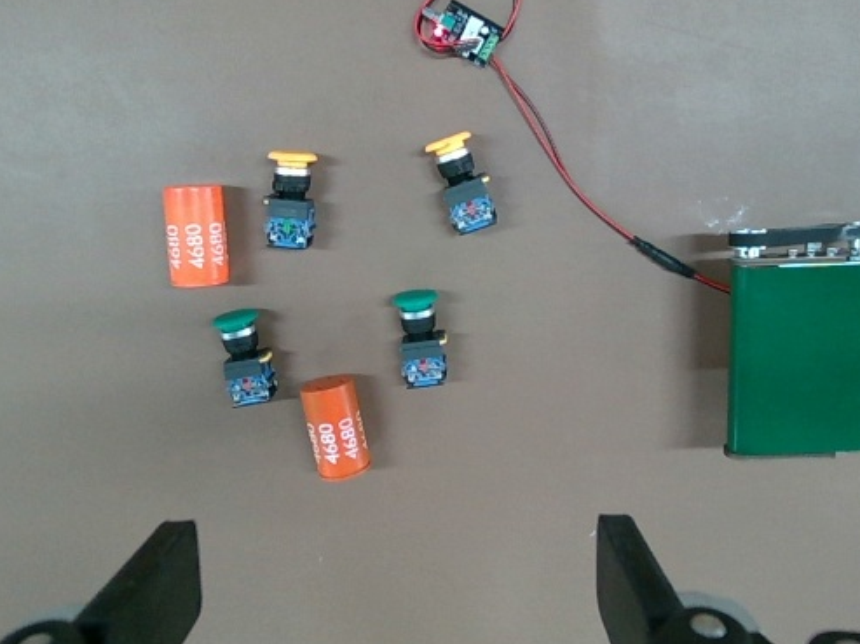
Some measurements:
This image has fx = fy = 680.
If the orange cylinder located at (197, 253) should be pushed toward the green-capped button located at (414, 301), do the fingers go on its left or right side in the camera image?
Options: right | left
left
If the camera pans right, will the orange cylinder located at (197, 253) drift toward the middle of the frame?
Options: no | yes
no
